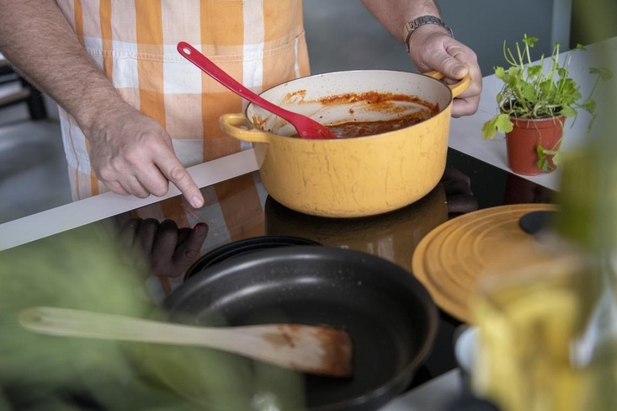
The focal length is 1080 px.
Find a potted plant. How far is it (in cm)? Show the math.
Location: (537, 105)
Edge pixels: (522, 173), (557, 43)
Apparent span = sqrt((557 - 522)^2 + (173 - 43)^2) = 135 px
True span: about 17.6 cm
Depth = focal length * true span / apparent span = 1080 * 17.6 / 135 = 140.8 cm
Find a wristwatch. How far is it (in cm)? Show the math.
Location: (423, 22)
Edge pixels: (407, 31), (443, 22)
Apparent span = sqrt((443 - 407)^2 + (31 - 22)^2) = 37 px
True span: about 5.7 cm
Depth = focal length * true span / apparent span = 1080 * 5.7 / 37 = 166.4 cm
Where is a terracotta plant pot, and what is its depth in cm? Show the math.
Location: (530, 142)
Edge pixels: (510, 168), (558, 116)
Apparent span = sqrt((558 - 510)^2 + (168 - 116)^2) = 71 px
True span: about 9.2 cm
Depth = focal length * true span / apparent span = 1080 * 9.2 / 71 = 139.9 cm
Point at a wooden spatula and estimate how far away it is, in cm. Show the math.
Location: (233, 340)
Edge pixels: (18, 317), (349, 353)
Apparent span = sqrt((349 - 18)^2 + (353 - 317)^2) = 333 px
True span: about 31.8 cm
Depth = focal length * true span / apparent span = 1080 * 31.8 / 333 = 103.1 cm
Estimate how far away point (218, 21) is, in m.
1.621
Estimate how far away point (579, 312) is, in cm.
68.9
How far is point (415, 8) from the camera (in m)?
1.734
